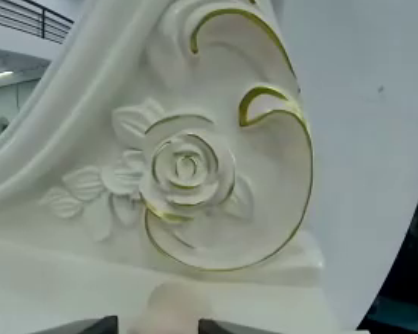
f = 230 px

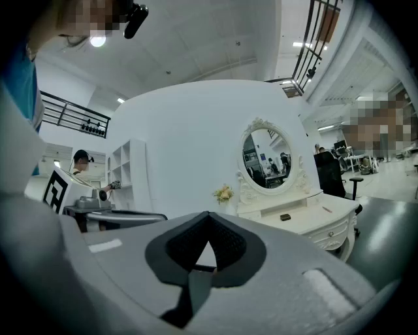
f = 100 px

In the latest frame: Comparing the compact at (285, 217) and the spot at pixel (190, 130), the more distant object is the spot at pixel (190, 130).
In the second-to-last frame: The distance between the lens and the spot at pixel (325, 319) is 152 mm.
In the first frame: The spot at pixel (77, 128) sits 143 mm from the camera.
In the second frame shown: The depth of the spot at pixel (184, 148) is 1124 mm.
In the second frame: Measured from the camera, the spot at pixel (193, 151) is 1082 mm away.
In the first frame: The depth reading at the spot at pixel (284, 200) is 150 mm.
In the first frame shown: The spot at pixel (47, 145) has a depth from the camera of 145 mm.
